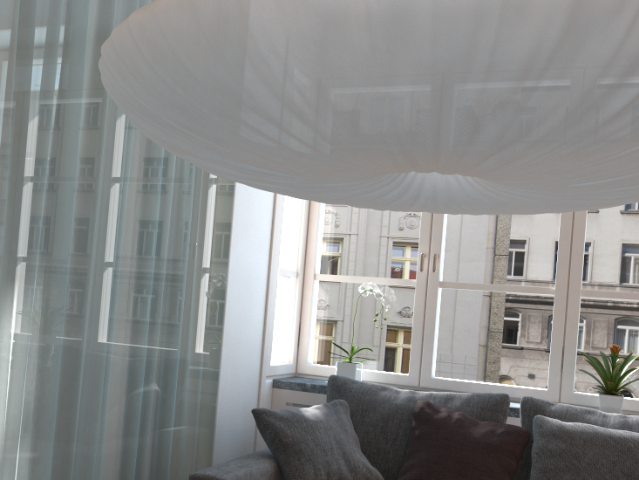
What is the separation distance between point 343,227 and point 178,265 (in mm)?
61975

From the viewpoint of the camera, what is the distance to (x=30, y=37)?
7.12 feet

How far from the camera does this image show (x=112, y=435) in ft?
8.49

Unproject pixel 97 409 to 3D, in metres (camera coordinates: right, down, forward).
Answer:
(-0.74, 0.57, 2.50)

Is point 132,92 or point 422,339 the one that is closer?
point 132,92

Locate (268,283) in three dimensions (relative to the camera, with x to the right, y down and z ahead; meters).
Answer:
(-0.25, 0.22, 3.83)

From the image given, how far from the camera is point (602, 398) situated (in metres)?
3.53

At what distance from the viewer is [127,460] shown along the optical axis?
2684 millimetres

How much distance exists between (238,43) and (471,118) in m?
0.38

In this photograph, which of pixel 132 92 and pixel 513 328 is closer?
pixel 132 92

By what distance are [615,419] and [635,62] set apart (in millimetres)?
2409

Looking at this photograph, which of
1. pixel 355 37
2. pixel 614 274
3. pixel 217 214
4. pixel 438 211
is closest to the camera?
pixel 355 37

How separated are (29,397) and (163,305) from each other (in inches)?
30.7

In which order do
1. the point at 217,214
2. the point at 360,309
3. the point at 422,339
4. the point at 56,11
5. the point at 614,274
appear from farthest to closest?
the point at 360,309 → the point at 614,274 → the point at 422,339 → the point at 217,214 → the point at 56,11

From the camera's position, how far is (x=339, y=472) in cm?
307

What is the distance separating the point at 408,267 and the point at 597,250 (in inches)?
552

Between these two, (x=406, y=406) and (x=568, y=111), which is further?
(x=406, y=406)

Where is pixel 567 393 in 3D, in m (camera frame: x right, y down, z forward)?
(1.20, 0.75, 3.78)

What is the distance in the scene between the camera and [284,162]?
5.08 feet

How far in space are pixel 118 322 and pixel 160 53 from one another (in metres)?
1.51

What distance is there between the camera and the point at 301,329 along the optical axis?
14.0 feet

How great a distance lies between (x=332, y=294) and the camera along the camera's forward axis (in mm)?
64517

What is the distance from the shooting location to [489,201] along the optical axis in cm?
185
